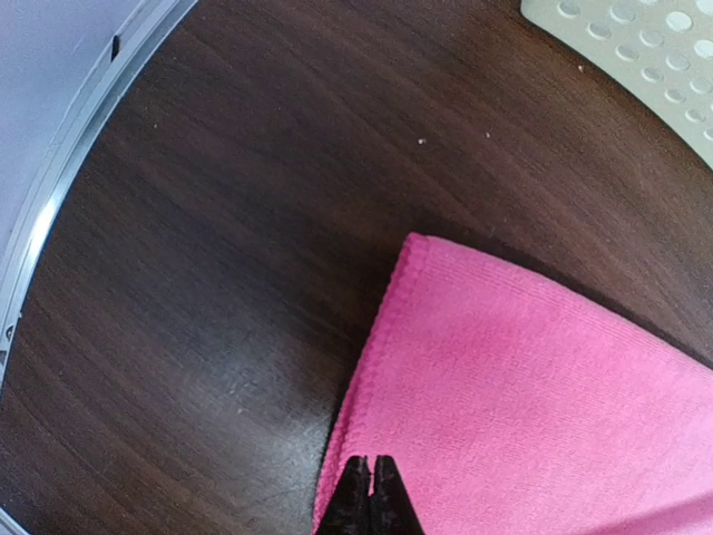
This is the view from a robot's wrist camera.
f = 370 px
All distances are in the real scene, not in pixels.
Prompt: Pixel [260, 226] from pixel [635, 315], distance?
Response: 16.1 centimeters

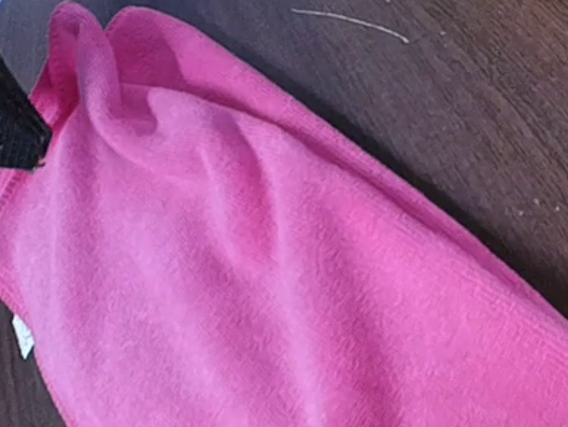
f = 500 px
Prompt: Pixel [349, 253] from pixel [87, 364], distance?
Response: 10.5 centimeters

